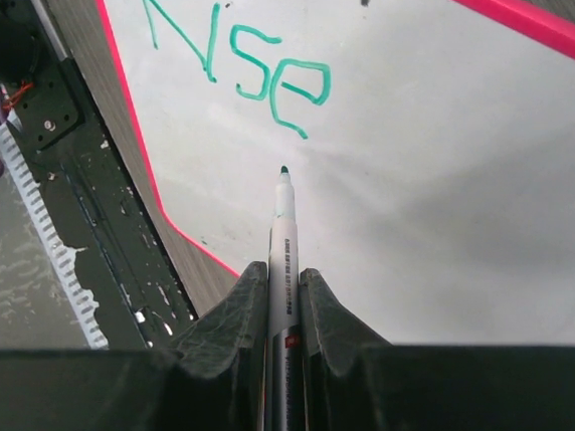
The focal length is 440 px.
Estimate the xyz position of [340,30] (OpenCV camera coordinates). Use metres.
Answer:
(0.018, -0.062, 0.145)

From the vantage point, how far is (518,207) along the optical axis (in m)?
0.149

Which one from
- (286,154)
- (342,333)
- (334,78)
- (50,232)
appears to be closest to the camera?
(342,333)

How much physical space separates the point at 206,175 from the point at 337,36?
15.4 centimetres

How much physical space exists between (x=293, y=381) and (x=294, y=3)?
4.78 inches

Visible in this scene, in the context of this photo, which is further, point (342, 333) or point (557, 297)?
point (557, 297)

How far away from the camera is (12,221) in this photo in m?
0.485

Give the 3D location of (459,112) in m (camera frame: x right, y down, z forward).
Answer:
(0.055, -0.033, 0.138)

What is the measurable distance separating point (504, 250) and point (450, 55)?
8.0 centimetres

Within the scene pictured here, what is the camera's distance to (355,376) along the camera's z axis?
0.041 m

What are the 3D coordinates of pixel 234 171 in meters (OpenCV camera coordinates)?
(-0.031, -0.026, 0.254)

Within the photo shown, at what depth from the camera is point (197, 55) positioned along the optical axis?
20.3cm

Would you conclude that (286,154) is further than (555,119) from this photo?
Yes

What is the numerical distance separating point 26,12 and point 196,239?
317 mm

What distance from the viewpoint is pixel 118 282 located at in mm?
447

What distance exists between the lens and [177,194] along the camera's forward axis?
0.334 m

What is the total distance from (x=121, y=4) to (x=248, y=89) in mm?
79

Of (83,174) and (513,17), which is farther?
(83,174)

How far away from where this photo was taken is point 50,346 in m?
0.475

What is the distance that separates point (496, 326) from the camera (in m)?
0.202

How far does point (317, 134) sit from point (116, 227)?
32.2 centimetres

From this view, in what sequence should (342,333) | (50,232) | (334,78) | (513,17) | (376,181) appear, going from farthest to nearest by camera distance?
(50,232), (376,181), (334,78), (513,17), (342,333)

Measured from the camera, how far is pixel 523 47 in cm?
11.3
